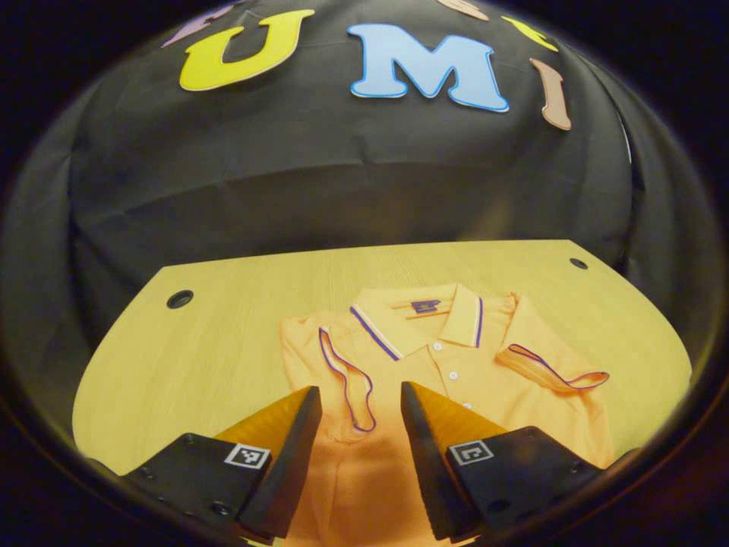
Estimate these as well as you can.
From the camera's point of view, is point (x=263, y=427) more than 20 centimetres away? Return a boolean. False
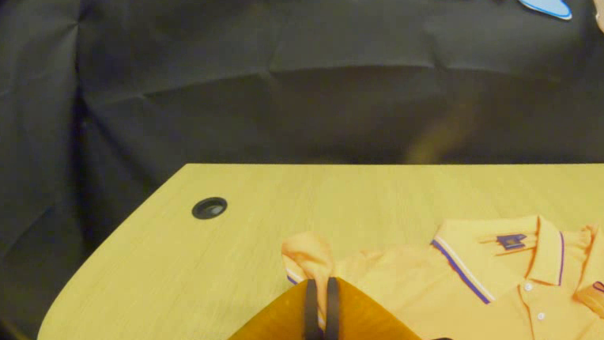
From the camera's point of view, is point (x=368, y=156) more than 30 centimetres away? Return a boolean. True
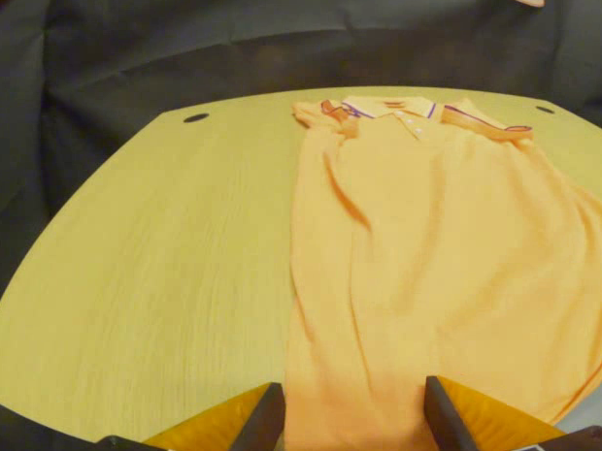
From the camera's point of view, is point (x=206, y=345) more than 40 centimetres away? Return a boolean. False
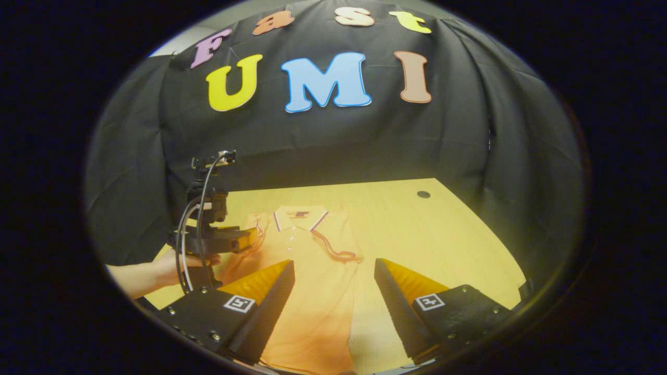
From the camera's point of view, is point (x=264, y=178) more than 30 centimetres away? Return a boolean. True
